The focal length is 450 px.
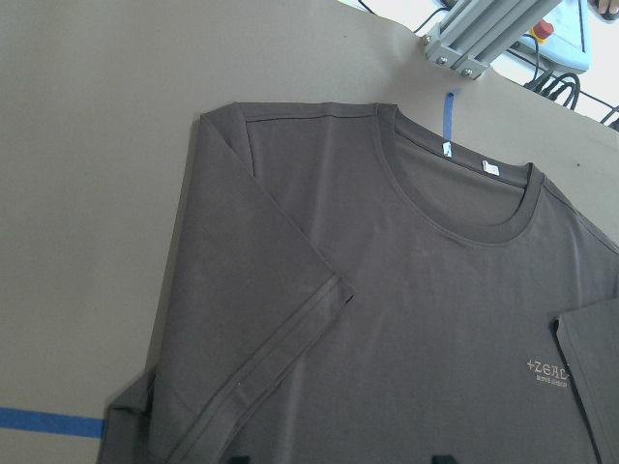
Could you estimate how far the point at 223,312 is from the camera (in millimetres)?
303

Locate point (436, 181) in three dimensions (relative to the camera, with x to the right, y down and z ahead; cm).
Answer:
(11.9, -5.0, 42.3)

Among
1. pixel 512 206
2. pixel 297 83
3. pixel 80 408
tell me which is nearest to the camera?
pixel 80 408

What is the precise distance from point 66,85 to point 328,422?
11.63 inches

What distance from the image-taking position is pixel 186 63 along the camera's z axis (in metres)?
0.355

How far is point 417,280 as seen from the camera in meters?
0.375

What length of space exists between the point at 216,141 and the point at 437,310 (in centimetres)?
22.5

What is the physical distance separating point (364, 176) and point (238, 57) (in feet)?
0.477

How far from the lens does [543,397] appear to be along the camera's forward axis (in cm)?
38.9

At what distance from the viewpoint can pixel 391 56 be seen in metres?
0.449

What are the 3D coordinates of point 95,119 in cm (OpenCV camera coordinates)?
(-14.9, -8.0, 31.3)

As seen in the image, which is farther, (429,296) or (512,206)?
(512,206)

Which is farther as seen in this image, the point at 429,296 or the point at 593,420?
the point at 593,420

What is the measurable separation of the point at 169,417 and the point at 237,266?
10.5 centimetres

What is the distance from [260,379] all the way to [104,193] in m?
0.161

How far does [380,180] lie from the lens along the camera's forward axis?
0.395 m

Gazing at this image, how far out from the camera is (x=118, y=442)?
257 mm

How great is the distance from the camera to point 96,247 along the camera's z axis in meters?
0.287

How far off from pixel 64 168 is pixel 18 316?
0.098 m

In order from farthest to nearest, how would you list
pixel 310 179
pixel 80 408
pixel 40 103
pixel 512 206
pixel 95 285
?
pixel 512 206 > pixel 310 179 > pixel 40 103 > pixel 95 285 > pixel 80 408

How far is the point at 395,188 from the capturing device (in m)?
0.399

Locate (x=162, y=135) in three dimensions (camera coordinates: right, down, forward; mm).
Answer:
(-107, -72, 329)

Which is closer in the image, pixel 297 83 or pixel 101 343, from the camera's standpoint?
pixel 101 343
